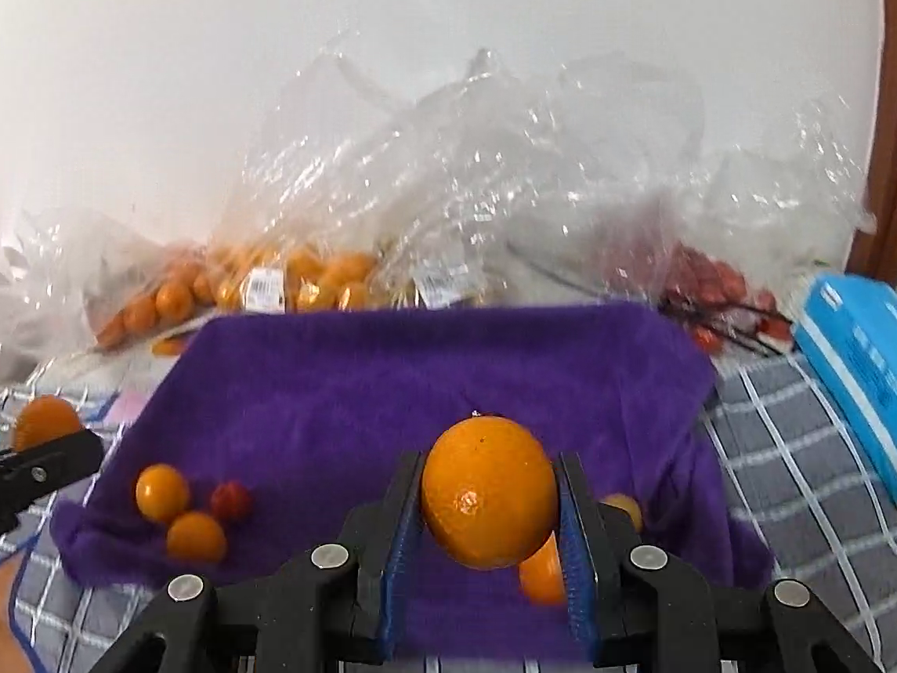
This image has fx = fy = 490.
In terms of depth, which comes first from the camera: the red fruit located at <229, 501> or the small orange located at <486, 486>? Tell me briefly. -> Looks like the small orange.
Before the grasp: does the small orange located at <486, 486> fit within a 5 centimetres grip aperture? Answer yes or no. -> Yes.
